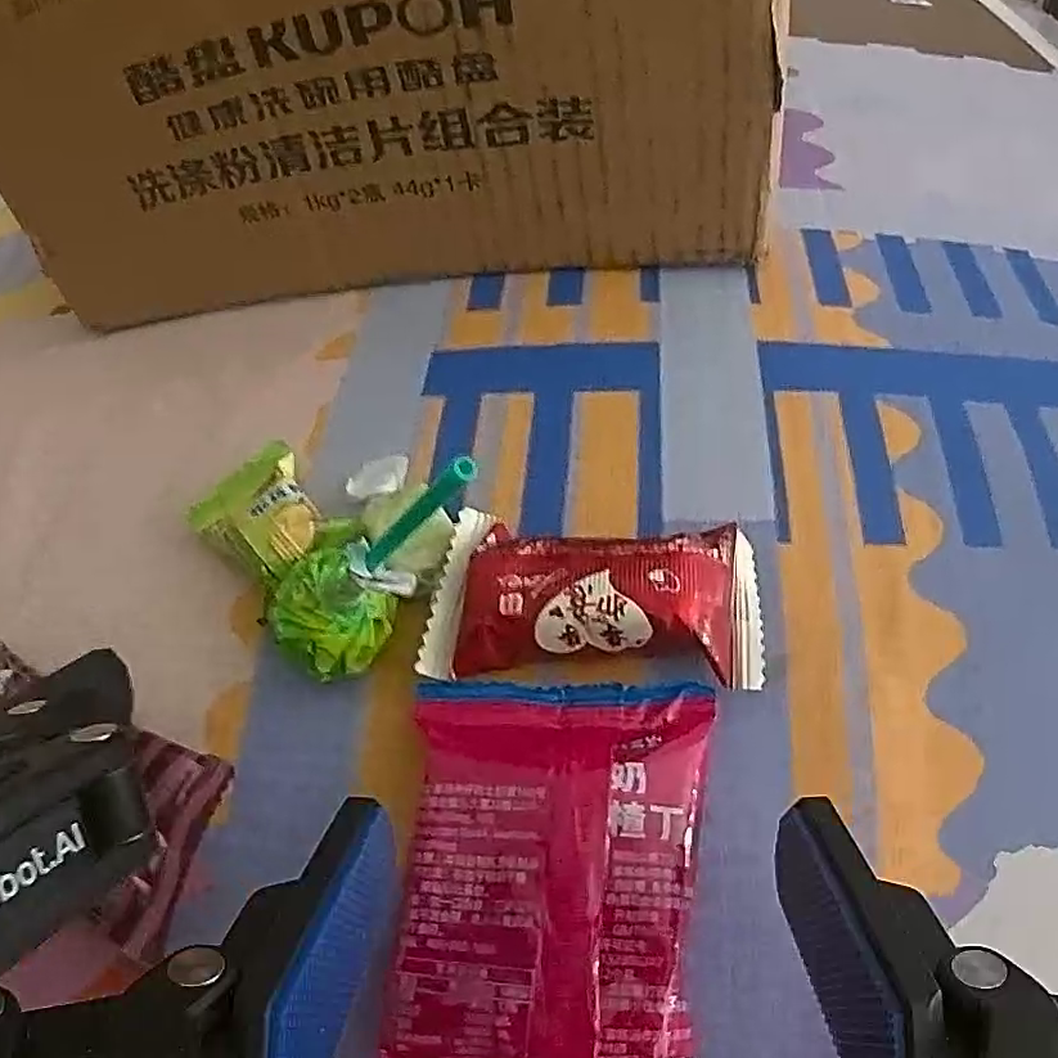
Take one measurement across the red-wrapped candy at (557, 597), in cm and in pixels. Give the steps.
Real size ≈ 6.2 cm
Endpoints: (436, 593), (758, 604)
Apparent size = √((758 - 436)² + (604 - 593)²) = 322 px
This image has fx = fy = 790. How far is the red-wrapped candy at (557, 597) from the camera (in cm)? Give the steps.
Distance = focal length · real size / apparent size = 790 · 6.2 / 322 = 15.2 cm
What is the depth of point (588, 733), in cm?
13.6
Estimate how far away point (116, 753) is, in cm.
9.0
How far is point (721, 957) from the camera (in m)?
0.127
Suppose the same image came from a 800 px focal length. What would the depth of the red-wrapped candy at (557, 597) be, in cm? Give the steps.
Distance = focal length · real size / apparent size = 800 · 6.2 / 322 = 15.4 cm
